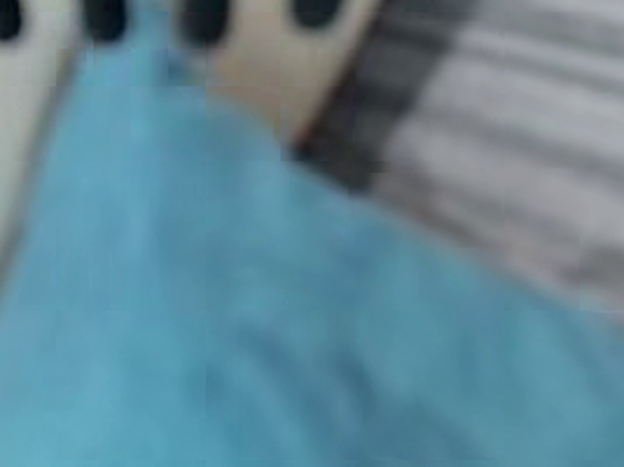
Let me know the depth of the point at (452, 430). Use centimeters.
28.4 cm.
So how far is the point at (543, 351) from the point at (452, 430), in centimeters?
5.1 cm.
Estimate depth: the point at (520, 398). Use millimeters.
295 mm.
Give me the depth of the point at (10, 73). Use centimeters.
25.7 cm.
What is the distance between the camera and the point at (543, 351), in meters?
0.308 m.
